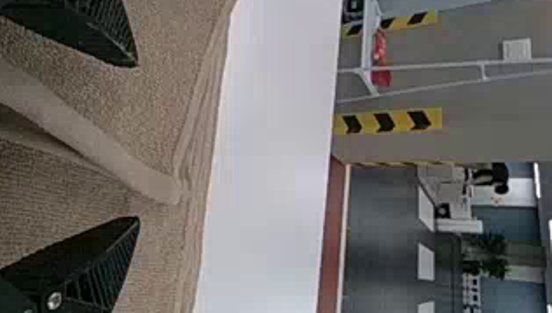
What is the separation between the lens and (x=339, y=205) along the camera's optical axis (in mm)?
2947

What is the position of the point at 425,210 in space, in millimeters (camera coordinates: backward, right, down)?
(-6864, 2698, 976)

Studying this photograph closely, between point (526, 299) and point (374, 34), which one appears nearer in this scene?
point (374, 34)

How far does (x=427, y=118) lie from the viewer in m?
2.015

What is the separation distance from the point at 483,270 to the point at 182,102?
45.530 ft

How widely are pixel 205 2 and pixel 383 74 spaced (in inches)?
74.38

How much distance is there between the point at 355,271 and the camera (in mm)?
3297

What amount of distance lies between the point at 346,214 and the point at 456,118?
136.9cm

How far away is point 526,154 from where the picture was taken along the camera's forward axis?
7.516ft

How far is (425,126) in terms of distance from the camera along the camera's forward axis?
2027 mm

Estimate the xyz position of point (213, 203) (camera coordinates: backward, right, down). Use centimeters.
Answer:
(-29.6, -4.8, 3.6)

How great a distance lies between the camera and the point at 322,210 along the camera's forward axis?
18.80 inches

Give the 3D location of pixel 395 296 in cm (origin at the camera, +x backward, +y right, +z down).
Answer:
(-455.3, 142.1, 165.9)

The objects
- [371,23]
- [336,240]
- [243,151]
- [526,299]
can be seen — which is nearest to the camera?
[243,151]

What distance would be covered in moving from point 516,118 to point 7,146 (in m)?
2.105

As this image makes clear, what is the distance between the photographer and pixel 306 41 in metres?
0.450

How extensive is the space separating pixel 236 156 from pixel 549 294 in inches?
514.04

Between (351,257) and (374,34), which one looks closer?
(374,34)

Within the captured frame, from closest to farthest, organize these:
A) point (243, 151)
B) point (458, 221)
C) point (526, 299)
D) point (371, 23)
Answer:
point (243, 151) < point (371, 23) < point (458, 221) < point (526, 299)

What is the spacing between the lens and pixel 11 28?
0.167m

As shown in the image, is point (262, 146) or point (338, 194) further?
point (338, 194)

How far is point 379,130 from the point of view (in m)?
2.154

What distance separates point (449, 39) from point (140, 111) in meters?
2.208
